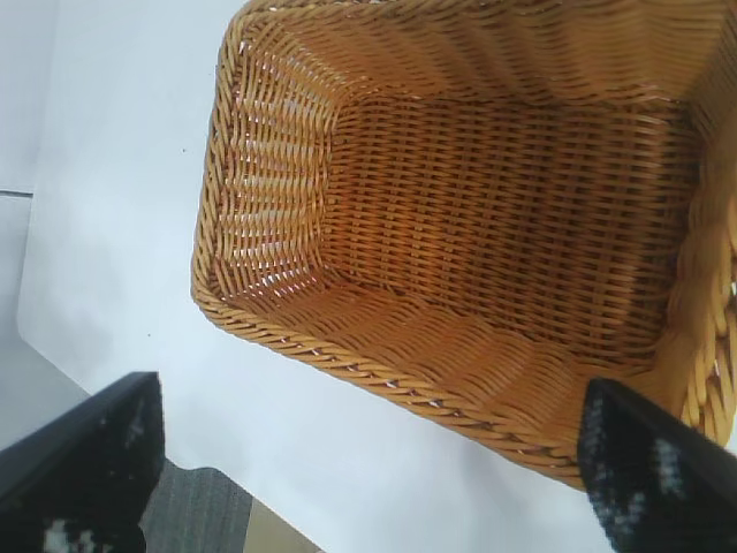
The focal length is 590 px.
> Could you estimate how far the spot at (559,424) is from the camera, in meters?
0.218 m
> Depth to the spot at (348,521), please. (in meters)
0.390 m
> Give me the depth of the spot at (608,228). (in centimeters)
27.5 cm
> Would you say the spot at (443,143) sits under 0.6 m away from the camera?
yes
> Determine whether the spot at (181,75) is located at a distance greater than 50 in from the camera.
no
